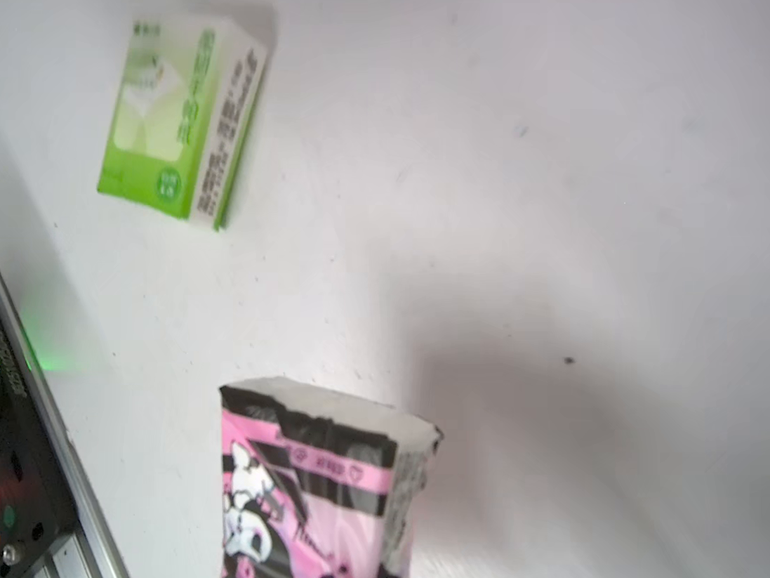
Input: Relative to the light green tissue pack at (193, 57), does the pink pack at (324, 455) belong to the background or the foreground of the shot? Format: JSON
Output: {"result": "the foreground"}
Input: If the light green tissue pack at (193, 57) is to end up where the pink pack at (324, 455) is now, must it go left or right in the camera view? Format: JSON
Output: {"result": "right"}
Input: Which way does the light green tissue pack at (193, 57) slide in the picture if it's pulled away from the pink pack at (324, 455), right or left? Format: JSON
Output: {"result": "left"}
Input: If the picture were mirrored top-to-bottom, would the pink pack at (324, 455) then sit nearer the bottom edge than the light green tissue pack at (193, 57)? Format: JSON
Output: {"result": "no"}
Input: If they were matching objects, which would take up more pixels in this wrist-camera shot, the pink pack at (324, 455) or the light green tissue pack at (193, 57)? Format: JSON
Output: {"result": "the pink pack"}
